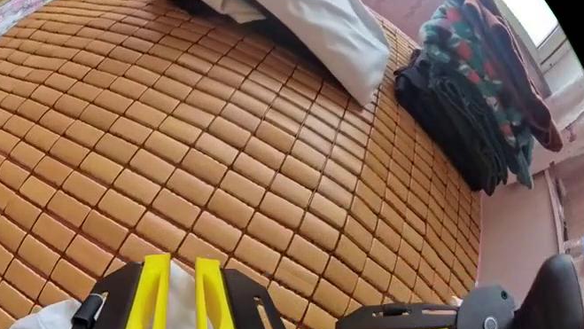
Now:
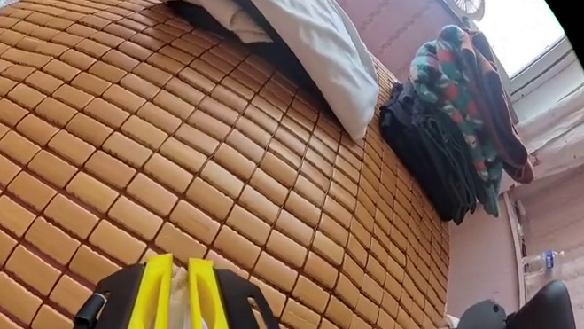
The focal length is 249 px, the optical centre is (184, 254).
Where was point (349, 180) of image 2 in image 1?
[355, 144]
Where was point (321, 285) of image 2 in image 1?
[320, 246]
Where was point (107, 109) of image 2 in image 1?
[114, 99]
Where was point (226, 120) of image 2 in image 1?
[225, 97]
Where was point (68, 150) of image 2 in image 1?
[82, 135]
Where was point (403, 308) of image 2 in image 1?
[422, 278]
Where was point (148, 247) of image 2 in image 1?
[147, 210]
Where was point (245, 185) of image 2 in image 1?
[240, 154]
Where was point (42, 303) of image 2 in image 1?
[60, 258]
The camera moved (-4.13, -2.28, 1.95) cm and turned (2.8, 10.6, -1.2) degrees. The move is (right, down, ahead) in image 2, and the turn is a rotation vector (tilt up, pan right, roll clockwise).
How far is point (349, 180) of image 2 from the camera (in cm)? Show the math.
In image 1: (355, 144)
Lens distortion: too large to triangulate
Depth by eye ~ 24.7 cm
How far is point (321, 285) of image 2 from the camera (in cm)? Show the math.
In image 1: (320, 246)
Lens distortion: too large to triangulate
Depth by eye ~ 20.4 cm
